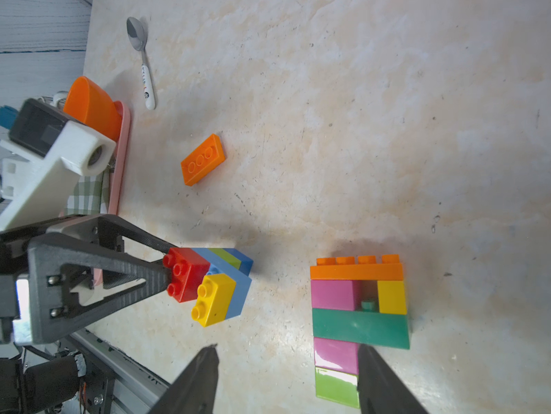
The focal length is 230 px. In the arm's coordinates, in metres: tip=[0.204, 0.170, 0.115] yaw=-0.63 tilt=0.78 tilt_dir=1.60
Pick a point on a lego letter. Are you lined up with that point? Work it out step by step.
Lego letter: pixel (359, 324)
Spot straight below the gripper: (345, 313)
Offset right in the picture: about 0.009 m
Offset up in the picture: about -0.006 m
Picture right, in the arm's axes = (cos(yaw), sin(yaw)) = (cos(-0.63), sin(-0.63)) = (0.808, -0.589)
Picture up, in the arm's axes = (-sin(yaw), cos(yaw)) = (0.589, 0.808)
Move = offset right * picture right + offset up * picture up = 0.009 * (0.808, -0.589) + (-0.006) * (0.589, 0.808) = (0.004, -0.010) m
Target = tip + move = (0.204, 0.170) + (0.004, -0.010) = (0.208, 0.160) m
Length of the move = sqrt(0.004^2 + (-0.010)^2) = 0.011 m
Lined up (within 0.02 m)? 0.011 < 0.02, so yes
